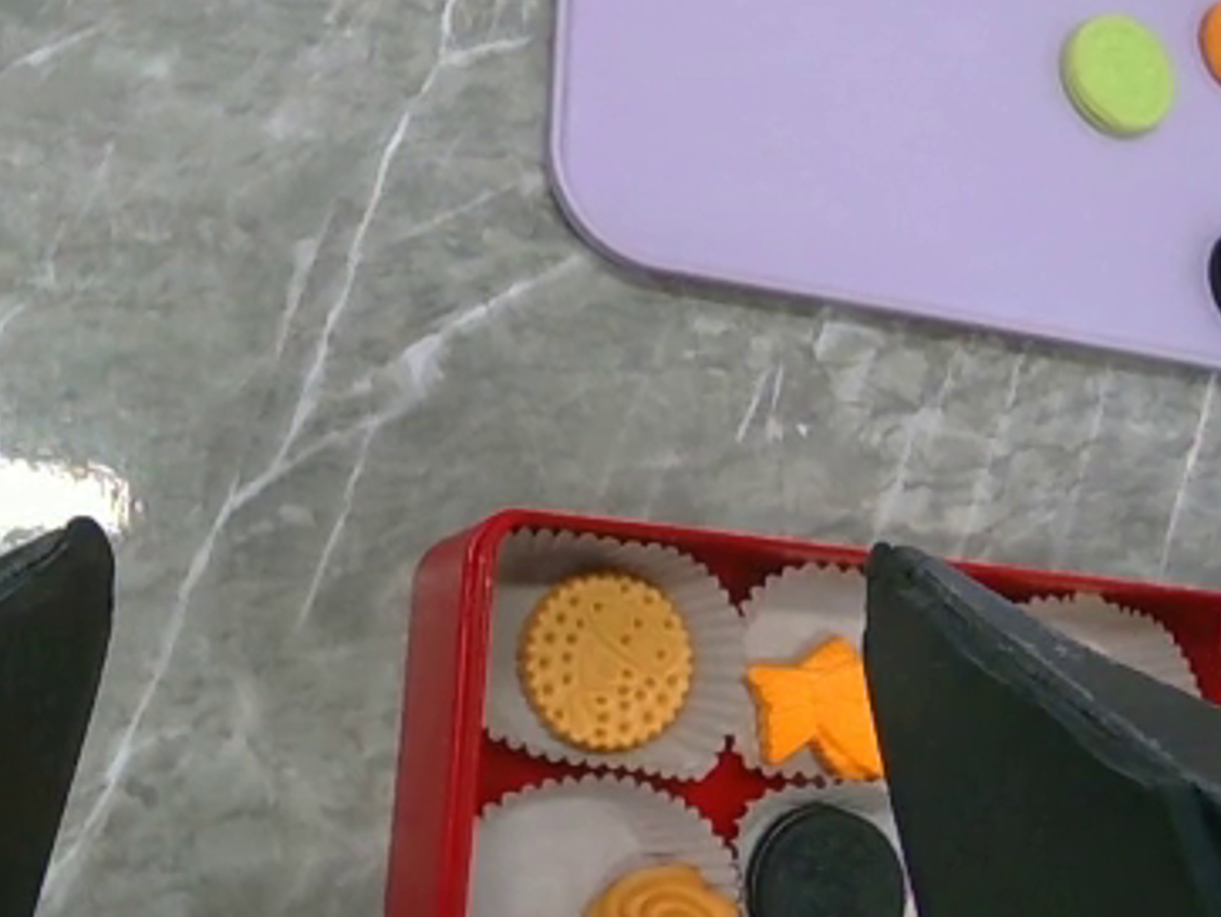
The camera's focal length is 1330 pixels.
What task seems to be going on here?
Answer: Sorting or packing cookies
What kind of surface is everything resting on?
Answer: A grey marble-look surface with white veins
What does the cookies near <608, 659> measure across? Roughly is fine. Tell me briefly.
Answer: The span of the cookies near <608, 659> from edge to edge is 5 centimetres.
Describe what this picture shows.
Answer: Two dark gripper fingers hover near a red box of cookies in white paper cups, with a light purple tray holding a green round item and others partly in view, all on a grey veined surface.
